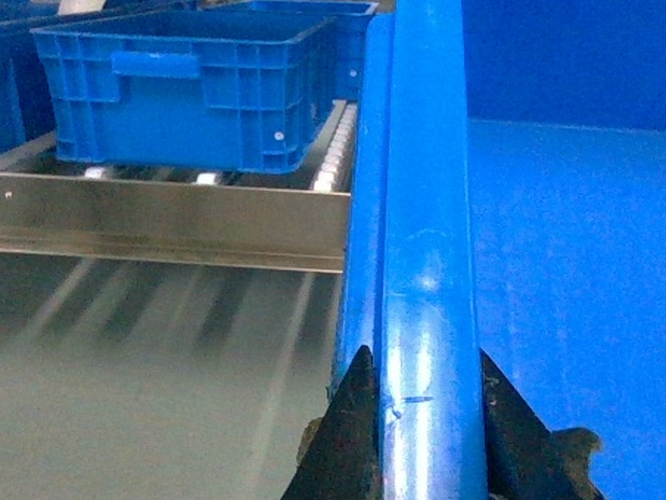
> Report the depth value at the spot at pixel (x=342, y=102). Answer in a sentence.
The camera sees the spot at pixel (x=342, y=102) at a depth of 1177 mm.
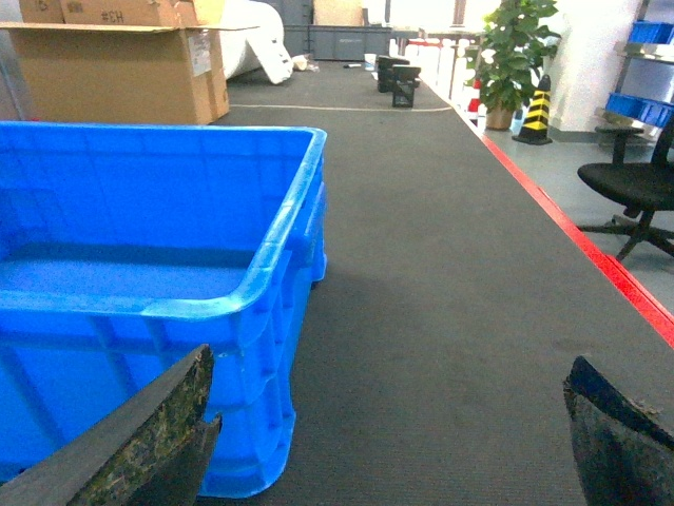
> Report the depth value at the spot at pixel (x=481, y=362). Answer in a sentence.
The camera sees the spot at pixel (x=481, y=362) at a depth of 397 mm.
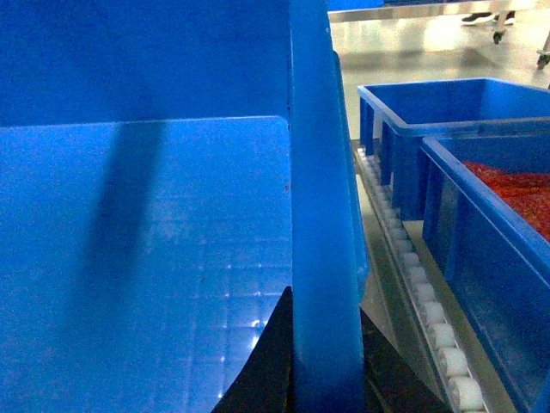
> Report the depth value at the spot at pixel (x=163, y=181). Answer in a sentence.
The camera sees the spot at pixel (x=163, y=181) at a depth of 297 mm.
